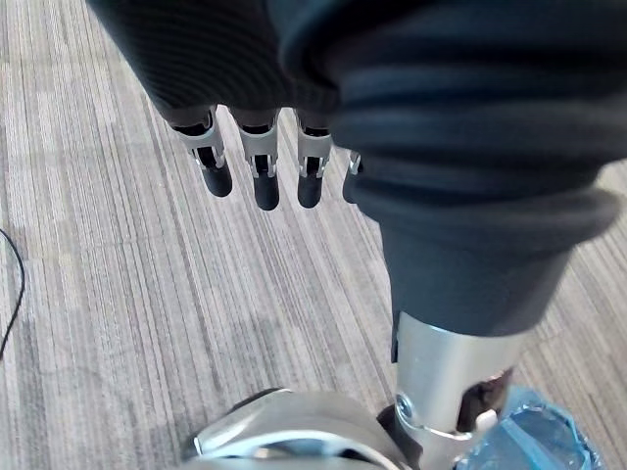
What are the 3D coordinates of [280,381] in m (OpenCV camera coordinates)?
(-0.069, 0.241, 0.526)

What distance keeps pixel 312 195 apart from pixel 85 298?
0.529m

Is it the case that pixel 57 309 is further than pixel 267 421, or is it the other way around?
pixel 57 309

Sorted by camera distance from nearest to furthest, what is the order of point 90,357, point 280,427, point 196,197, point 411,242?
point 411,242
point 280,427
point 90,357
point 196,197

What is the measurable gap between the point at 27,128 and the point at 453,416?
33.62 inches

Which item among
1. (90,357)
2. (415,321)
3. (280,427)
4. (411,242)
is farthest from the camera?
(90,357)

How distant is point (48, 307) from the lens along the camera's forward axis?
0.488 metres

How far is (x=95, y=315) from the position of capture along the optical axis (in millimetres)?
499

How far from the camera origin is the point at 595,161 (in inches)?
2.04

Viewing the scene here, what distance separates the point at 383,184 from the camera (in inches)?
2.56

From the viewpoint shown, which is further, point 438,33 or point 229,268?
point 229,268

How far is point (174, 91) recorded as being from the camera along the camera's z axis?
0.072 m

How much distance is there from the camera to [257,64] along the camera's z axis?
6.1cm

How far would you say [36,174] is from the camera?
56.7 centimetres

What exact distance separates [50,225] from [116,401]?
0.333 meters

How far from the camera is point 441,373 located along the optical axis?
9.8 centimetres

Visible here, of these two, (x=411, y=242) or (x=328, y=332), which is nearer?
(x=411, y=242)

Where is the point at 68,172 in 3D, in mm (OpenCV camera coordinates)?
(-489, -141, 582)

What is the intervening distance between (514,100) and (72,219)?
699mm

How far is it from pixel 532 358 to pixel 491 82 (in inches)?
31.78

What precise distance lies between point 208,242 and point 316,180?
0.486m

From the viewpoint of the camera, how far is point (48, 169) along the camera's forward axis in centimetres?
57.5

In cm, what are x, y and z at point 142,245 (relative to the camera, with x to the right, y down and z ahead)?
(-33.1, 0.0, 56.0)
